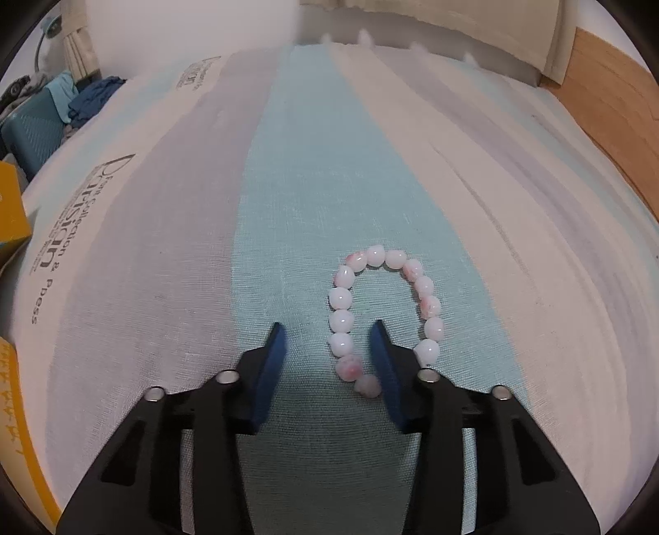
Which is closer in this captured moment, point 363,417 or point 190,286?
point 363,417

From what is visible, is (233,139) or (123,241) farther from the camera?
(233,139)

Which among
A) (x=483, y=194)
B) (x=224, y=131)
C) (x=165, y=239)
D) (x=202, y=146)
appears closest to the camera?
(x=165, y=239)

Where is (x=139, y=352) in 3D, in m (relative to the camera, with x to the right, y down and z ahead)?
(-0.101, 0.044, 0.104)

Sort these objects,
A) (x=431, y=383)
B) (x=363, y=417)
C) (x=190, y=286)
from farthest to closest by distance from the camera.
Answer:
(x=190, y=286)
(x=363, y=417)
(x=431, y=383)

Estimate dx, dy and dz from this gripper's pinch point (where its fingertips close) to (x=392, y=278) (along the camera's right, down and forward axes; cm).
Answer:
(3.6, -3.0, 0.5)

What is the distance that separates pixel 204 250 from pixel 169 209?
6.6 centimetres

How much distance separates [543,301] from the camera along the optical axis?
128 mm

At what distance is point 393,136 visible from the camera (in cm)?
25.0

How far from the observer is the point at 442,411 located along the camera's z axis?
5.8 cm

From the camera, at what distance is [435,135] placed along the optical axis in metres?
0.27

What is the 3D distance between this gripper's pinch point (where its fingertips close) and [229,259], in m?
0.07

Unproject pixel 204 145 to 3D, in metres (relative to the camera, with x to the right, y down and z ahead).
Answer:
(-0.137, -0.140, 0.235)

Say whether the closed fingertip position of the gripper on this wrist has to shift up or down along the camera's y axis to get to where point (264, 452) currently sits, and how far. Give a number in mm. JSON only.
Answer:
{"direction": "down", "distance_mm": 42}

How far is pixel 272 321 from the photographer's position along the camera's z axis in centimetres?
12.1

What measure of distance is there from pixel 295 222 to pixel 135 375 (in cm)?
13.5

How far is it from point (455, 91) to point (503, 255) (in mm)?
532

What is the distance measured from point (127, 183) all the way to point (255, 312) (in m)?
0.23

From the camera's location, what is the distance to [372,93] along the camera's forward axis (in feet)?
1.15

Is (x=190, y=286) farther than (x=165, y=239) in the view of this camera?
No

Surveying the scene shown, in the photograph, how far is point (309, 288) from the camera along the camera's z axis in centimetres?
13.2

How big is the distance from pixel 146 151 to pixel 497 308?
39.9 centimetres

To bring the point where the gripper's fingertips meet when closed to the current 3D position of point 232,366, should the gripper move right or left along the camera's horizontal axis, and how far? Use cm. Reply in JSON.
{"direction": "left", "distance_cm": 4.4}

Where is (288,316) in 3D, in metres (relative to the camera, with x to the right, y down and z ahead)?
(-0.019, 0.023, 0.123)

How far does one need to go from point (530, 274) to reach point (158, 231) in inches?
10.84

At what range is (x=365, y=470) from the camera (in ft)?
0.27

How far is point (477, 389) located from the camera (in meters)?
0.10
